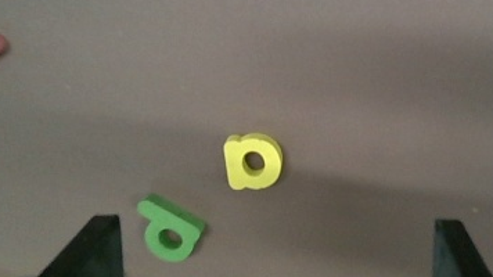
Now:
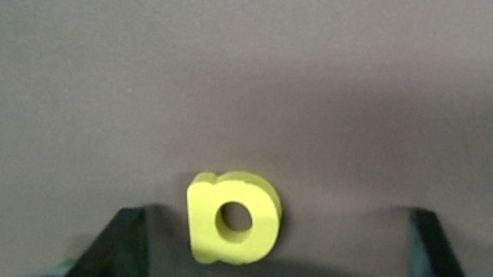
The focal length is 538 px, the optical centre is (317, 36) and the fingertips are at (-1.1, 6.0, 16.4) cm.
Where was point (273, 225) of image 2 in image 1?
[278, 165]
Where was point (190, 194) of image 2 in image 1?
[225, 148]
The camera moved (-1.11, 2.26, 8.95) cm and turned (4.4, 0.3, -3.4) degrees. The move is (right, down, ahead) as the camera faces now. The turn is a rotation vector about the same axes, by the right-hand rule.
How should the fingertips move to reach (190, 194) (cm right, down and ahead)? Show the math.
Same point in image 1: (225, 148)
Lens distortion: small
Without the rotation = (225, 148) rotated by (-4.4, -0.3, 3.4) degrees = (212, 186)
Disparity in x = 212 - 190 = 22 px
Pixels from centre = 212 - 317 = -105 px
Depth = (focal length · move right - pixels from centre · move ahead) / disparity = (538 · (-1.11) - (-105) · 8.95) / 22 = (-597.18 - (-939.75)) / 22 = 342.57 / 22 = 15.6 cm
Right of the camera = (x - centre x) · depth / focal length = (190 - 317) · 15.6 / 538 = -3.7 cm
Down from the camera = (y - centre y) · depth / focal length = (194 - 36) · 15.6 / 538 = 4.6 cm
Offset = (right, down, depth) - fingertips = (-3.7, 4.6, 15.6) - (-1.1, 6.0, 16.4) = (-2.6, -1.4, -0.8) cm
Would the fingertips close on that exact spot? maybe
